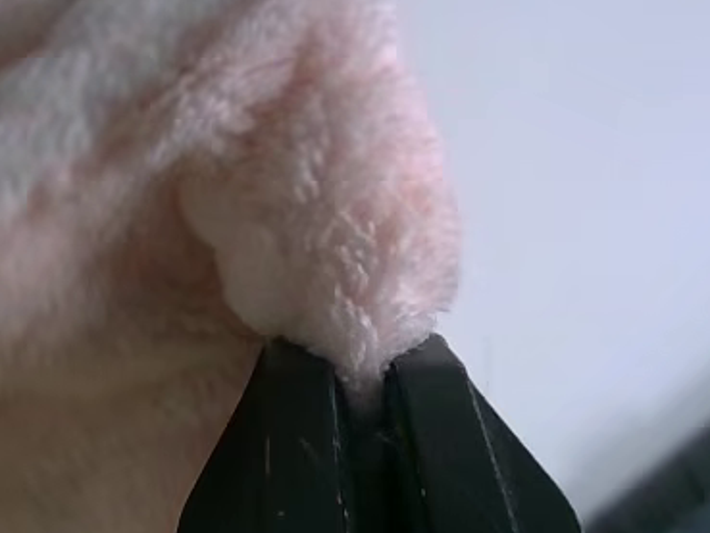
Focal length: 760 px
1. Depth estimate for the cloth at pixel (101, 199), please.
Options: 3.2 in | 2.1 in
3.2 in
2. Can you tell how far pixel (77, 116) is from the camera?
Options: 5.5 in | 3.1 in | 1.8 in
3.1 in
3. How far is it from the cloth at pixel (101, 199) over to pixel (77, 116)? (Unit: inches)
0.4 in.
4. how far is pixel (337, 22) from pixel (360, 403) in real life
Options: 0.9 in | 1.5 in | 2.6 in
1.5 in
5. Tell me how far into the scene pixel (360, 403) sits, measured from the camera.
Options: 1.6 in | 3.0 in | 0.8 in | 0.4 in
3.0 in
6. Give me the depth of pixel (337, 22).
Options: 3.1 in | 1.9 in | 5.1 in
3.1 in
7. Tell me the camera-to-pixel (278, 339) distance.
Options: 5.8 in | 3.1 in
3.1 in
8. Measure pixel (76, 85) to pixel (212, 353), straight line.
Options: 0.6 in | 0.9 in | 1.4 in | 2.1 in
1.4 in
